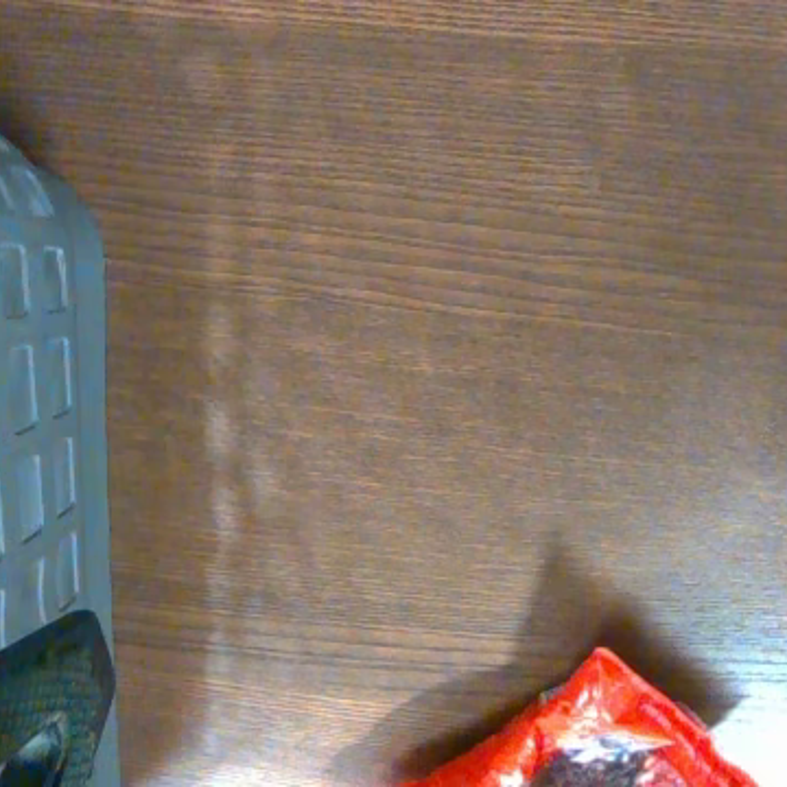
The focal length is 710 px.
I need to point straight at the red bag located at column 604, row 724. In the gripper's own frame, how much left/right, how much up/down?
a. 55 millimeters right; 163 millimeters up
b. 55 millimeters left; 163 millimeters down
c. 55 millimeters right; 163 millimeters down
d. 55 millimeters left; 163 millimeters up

c

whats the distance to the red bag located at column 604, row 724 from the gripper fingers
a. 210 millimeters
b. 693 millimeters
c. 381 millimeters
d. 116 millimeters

a

